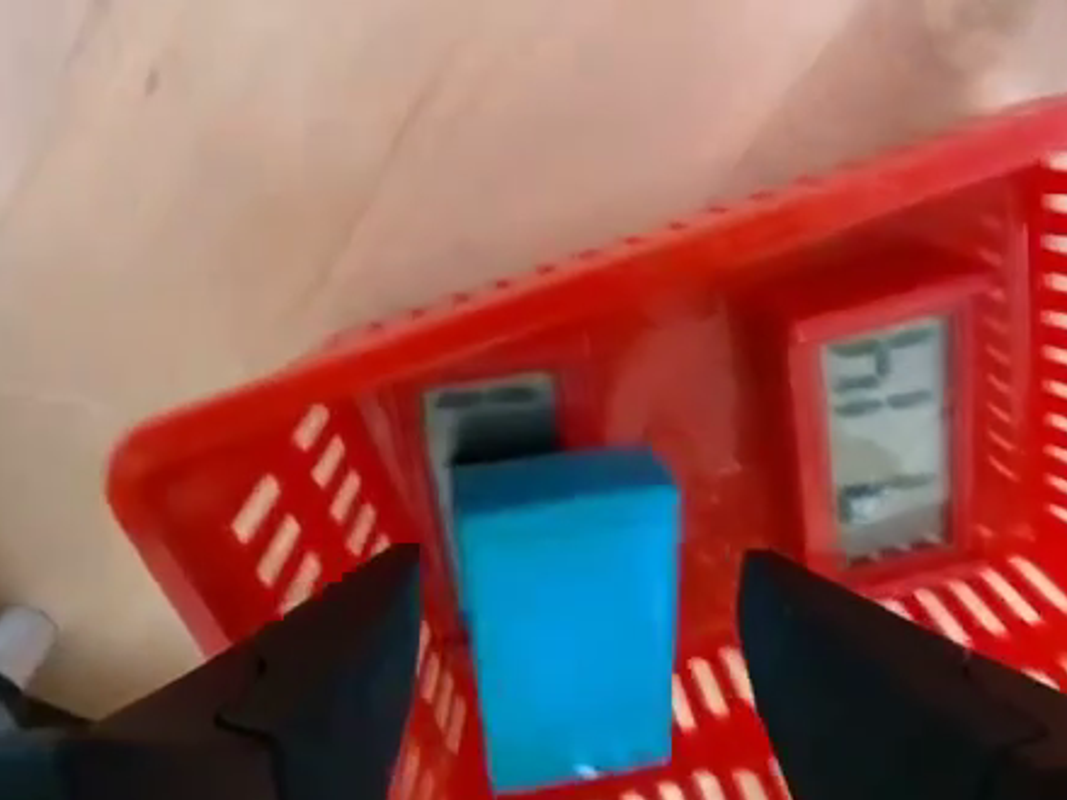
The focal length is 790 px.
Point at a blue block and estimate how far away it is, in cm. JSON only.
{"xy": [563, 520], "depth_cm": 12.4}
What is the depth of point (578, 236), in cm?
13.6
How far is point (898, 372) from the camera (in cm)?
14.1
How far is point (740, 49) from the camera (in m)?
0.126
